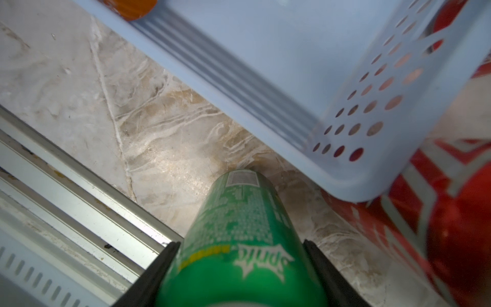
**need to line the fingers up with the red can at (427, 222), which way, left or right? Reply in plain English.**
The red can at (427, 222) lies to the gripper's right.

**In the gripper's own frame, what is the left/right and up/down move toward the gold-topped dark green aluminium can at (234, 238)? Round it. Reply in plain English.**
Centering the claw on the gold-topped dark green aluminium can at (234, 238) means moving it 0 centimetres to the left and 3 centimetres up.

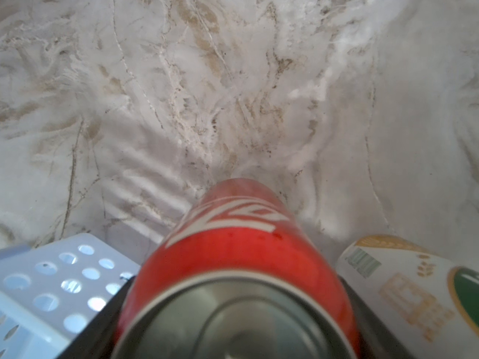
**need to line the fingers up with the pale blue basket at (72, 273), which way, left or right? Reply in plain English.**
The pale blue basket lies to the gripper's left.

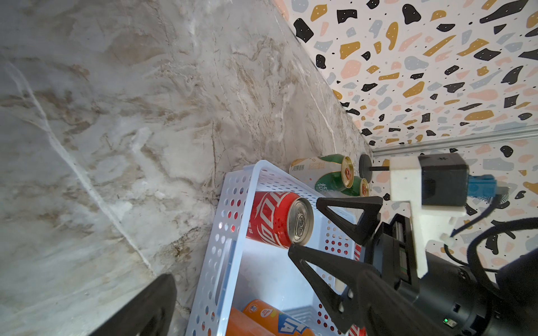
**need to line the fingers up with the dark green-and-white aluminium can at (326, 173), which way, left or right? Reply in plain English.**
The dark green-and-white aluminium can at (326, 173) lies to the gripper's right.

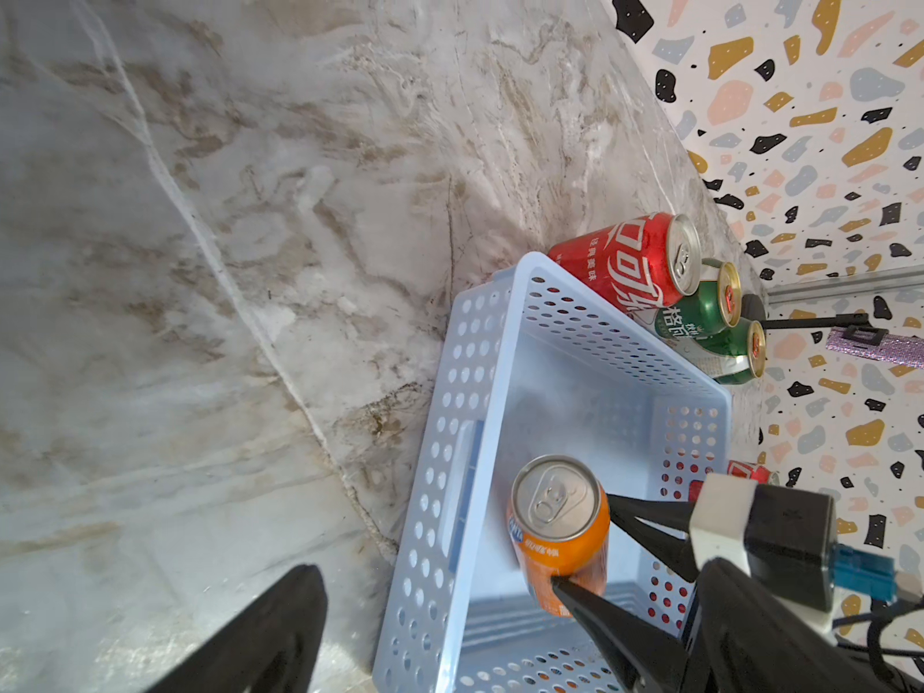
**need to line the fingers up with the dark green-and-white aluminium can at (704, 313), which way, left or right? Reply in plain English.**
The dark green-and-white aluminium can at (704, 313) lies to the gripper's right.

